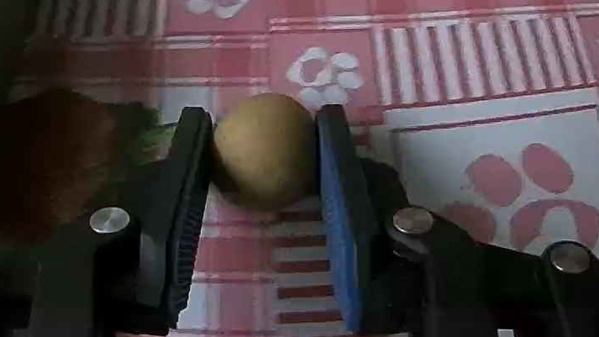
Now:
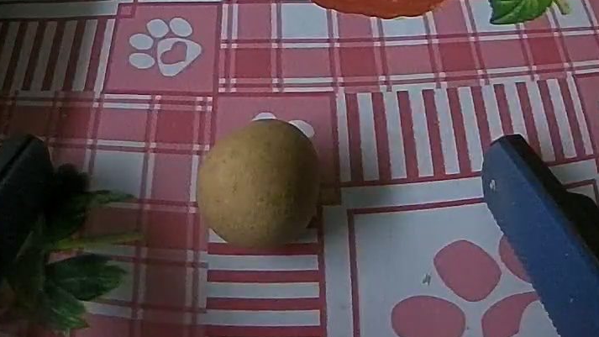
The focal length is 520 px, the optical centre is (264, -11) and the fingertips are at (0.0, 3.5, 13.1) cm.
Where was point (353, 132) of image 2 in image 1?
[391, 62]
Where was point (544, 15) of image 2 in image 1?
out of view
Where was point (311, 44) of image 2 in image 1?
out of view
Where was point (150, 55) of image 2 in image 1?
[206, 0]
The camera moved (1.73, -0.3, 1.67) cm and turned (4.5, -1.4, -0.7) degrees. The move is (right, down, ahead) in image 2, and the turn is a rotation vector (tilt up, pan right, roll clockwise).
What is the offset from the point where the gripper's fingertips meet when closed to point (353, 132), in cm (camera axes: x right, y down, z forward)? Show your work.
Same point in image 1: (391, 62)
Lens distortion: small
Corrected for the turn = (391, 62) rotated by (-4.5, 1.4, 0.7) degrees = (405, 106)
Parallax in x = 405 - 353 = 52 px
Pixels from centre = 405 - 264 = 141 px
Depth = (focal length * move right - pixels from centre * move ahead) / parallax = (520 * 1.73 - 141 * 1.67) / 52 = (899.6 - 235.47) / 52 = 664.13 / 52 = 12.8 cm
Right of the camera ~ 2.3 cm
Down from the camera ~ 3.7 cm
From the fingertips = (right, down, depth) - fingertips = (2.3, 3.7, 12.8) - (0.0, 3.5, 13.1) = (2.3, 0.2, -0.3) cm
Between the fingers? maybe
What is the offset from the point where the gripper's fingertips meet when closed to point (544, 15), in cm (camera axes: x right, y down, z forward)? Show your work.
Same point in image 1: out of view, so can't triangulate
Estimated depth ~ 13.9 cm
Right of the camera ~ 8.4 cm
Down from the camera ~ 0.8 cm
From the fingertips = (right, down, depth) - fingertips = (8.4, 0.8, 13.9) - (0.0, 3.5, 13.1) = (8.4, -2.7, 0.8) cm
Between the fingers? no
